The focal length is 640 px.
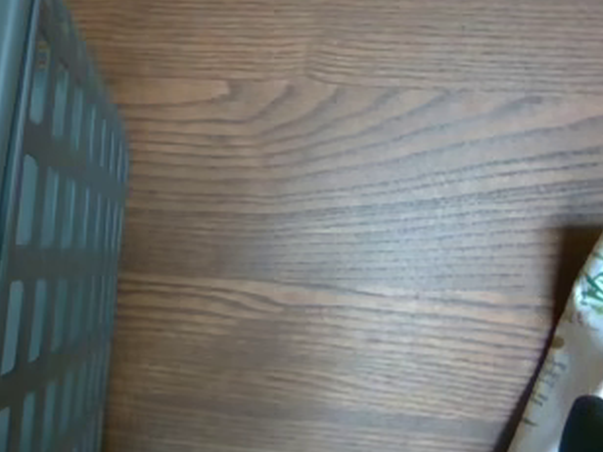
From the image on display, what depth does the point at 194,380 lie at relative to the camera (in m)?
0.374

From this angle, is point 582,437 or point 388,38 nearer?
point 582,437

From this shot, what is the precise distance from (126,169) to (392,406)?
207 millimetres

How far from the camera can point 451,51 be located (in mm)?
395

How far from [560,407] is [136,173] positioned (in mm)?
276

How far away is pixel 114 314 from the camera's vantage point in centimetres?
35.9

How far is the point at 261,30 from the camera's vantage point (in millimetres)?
391

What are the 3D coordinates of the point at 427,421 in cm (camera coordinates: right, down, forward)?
(7.0, 11.1, 37.7)

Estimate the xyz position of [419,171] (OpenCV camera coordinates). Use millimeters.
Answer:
(68, -33, 388)

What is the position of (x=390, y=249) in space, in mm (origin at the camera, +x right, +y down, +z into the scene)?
(51, 13, 384)

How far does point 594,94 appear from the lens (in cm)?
39.5

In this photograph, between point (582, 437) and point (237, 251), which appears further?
point (237, 251)

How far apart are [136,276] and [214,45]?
5.93 inches

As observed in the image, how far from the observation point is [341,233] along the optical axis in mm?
384

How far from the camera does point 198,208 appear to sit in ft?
1.252

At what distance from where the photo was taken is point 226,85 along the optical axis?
388mm

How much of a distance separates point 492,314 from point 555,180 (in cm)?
8.6

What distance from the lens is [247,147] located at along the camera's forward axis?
0.386 meters

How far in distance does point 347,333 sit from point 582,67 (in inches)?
8.25

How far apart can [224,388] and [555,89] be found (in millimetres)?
263
